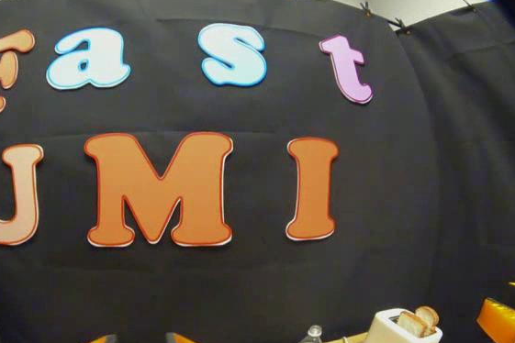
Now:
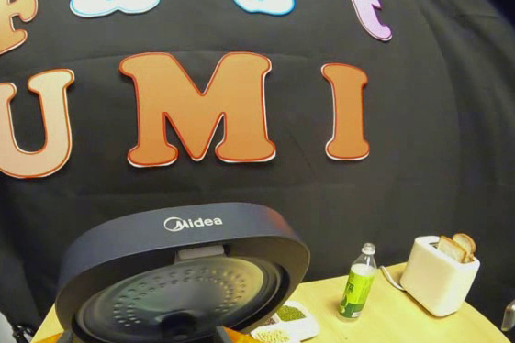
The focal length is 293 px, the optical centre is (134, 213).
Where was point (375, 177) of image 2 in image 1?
[338, 254]
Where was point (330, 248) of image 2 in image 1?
[289, 321]
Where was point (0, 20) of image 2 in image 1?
out of view
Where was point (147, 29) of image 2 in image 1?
[114, 105]
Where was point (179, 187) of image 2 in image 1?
[135, 266]
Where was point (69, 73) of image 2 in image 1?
[38, 150]
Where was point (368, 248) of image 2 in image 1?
[315, 330]
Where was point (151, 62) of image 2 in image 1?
[113, 144]
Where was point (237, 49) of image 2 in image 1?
[200, 128]
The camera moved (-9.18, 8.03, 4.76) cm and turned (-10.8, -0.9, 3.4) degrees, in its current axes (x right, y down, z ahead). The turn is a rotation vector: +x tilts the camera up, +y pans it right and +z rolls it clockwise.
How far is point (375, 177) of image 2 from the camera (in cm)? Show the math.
Same point in image 1: (338, 254)
Lens distortion: too large to triangulate
Estimated depth ≈ 59.9 cm
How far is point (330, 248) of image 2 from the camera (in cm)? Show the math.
Same point in image 1: (289, 321)
Lens distortion: too large to triangulate
Estimated depth ≈ 68.6 cm
